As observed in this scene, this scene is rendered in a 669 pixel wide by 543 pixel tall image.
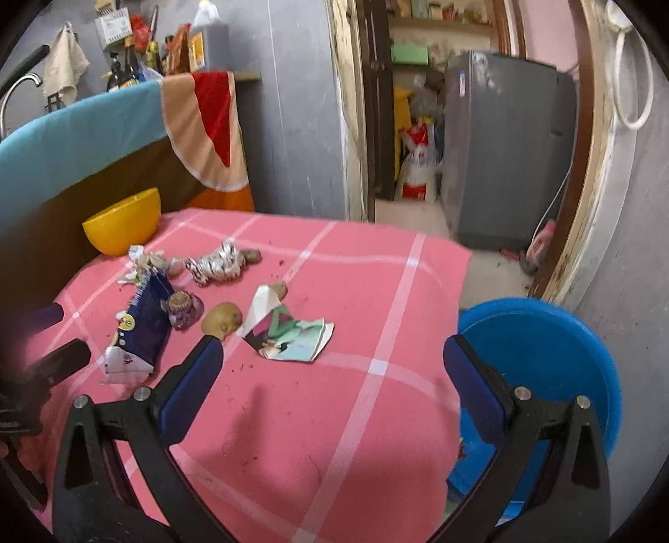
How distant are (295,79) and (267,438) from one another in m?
0.687

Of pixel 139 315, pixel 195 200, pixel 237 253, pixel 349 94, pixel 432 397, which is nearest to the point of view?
pixel 432 397

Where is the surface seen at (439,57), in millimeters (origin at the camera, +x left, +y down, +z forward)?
(-679, -1293, 1089)

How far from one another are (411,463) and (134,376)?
0.177 m

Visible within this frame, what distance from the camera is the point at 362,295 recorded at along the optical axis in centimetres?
18.9

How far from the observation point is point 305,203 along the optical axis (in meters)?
0.733

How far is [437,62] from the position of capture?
3.620 feet

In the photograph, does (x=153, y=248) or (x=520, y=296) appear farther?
(x=520, y=296)

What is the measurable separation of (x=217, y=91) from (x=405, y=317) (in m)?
0.542

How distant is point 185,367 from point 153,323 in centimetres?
12.3

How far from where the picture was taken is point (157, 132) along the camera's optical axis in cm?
33.0

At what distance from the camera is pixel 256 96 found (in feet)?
1.847

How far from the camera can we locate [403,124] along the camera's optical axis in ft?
4.215

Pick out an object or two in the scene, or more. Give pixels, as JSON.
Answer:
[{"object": "blue bin", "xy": [544, 359]}]

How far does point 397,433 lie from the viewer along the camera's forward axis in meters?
0.104

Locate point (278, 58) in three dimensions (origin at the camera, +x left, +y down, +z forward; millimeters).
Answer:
(129, -523, 482)

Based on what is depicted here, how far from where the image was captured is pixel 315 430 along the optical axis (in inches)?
4.38

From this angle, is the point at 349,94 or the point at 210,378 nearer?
the point at 210,378
